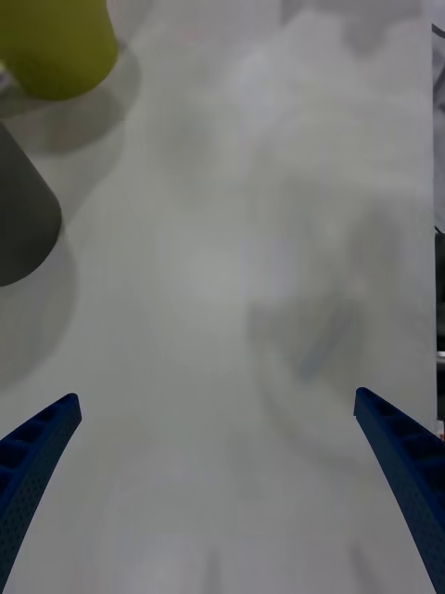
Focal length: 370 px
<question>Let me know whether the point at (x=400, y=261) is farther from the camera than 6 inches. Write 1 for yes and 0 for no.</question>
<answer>1</answer>
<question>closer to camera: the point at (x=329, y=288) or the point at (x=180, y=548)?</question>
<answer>The point at (x=180, y=548), by the look of it.</answer>
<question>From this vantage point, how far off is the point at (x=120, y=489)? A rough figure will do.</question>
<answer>It's 14 inches away.</answer>
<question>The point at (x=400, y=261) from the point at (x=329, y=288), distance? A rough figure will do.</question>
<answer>About 3 inches apart.</answer>
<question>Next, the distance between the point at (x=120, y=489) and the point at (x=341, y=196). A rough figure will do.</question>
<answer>~15 inches</answer>
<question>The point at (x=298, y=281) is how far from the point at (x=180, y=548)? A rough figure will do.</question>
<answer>I'd say 11 inches.</answer>
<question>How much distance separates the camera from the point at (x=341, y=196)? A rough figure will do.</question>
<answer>About 17 inches from the camera.</answer>
